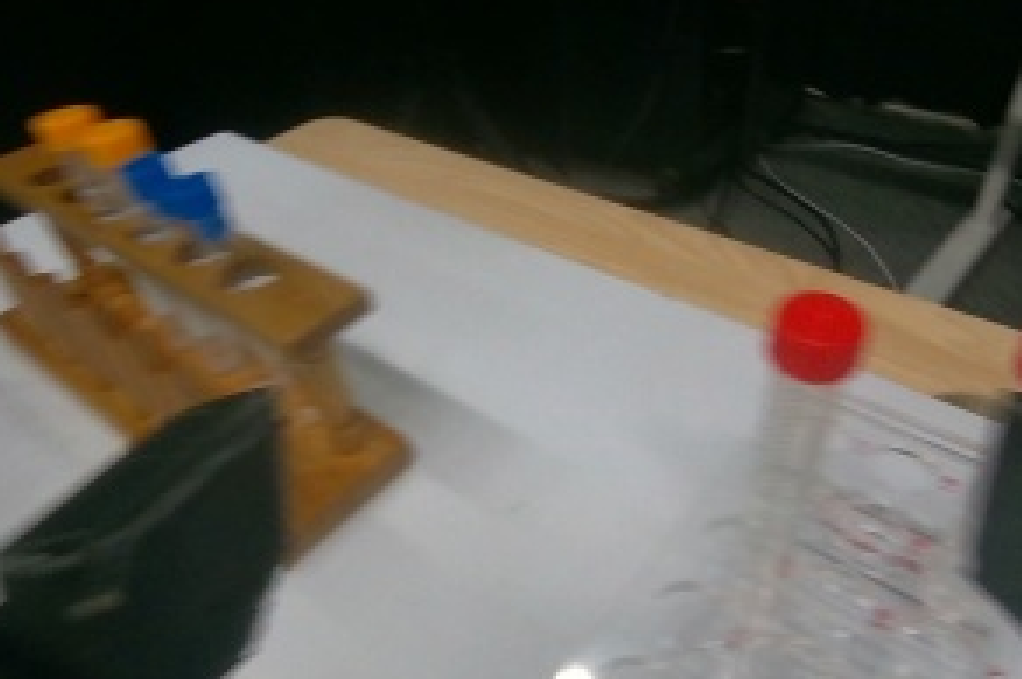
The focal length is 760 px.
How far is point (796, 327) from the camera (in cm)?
16.4
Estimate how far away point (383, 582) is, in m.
0.271
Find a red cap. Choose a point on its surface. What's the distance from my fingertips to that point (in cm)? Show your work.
Where the fingertips would meet: pixel (611, 425), depth: about 11.2 cm
Red cap: pixel (817, 323), depth: about 16.4 cm
Ahead = object depth - fingertip depth = 16.4 - 11.2 = 5.2 cm
Right of the fingertips: about 4.9 cm
Down from the fingertips: about -1.9 cm
Straight-line distance = sqrt(ahead^2 + right^2 + down^2) = sqrt(5.2^2 + 4.9^2 + (-1.9)^2) = 7.4 cm
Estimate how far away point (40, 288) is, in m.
0.310
